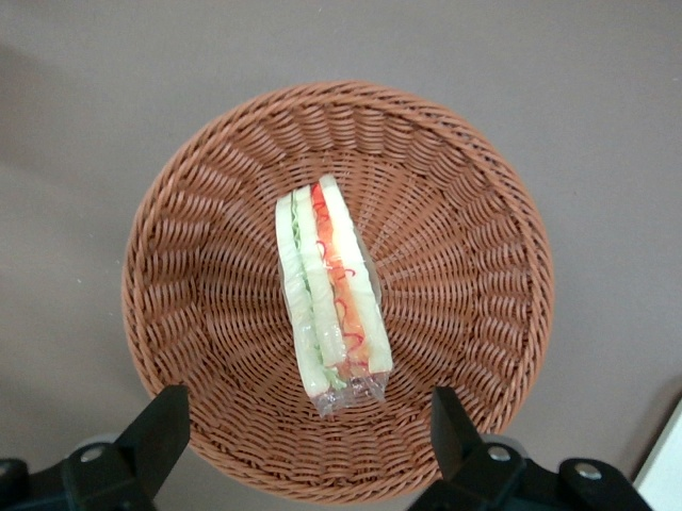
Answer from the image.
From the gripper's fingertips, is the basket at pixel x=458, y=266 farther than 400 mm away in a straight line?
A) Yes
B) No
B) No
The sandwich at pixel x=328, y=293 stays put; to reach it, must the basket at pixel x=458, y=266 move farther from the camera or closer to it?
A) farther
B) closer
B) closer
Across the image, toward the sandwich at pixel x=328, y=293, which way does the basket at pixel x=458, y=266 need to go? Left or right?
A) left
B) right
A) left
